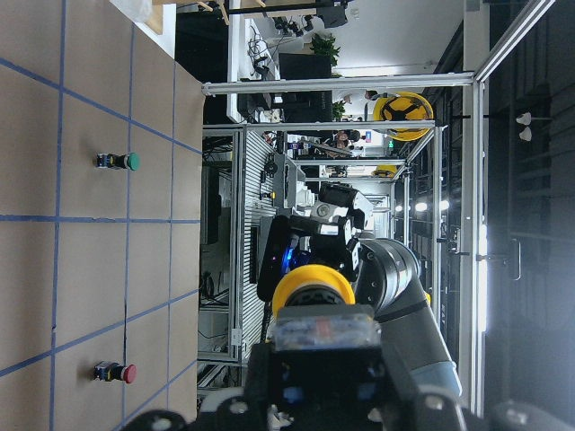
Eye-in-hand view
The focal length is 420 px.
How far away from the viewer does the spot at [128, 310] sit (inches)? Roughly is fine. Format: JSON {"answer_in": 39}
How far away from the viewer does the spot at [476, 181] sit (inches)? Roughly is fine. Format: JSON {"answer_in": 60}
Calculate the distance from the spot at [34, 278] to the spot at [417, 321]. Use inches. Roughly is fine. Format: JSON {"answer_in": 25}
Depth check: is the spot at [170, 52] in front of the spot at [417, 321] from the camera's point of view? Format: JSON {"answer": false}
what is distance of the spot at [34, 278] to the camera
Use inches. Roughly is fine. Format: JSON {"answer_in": 28}
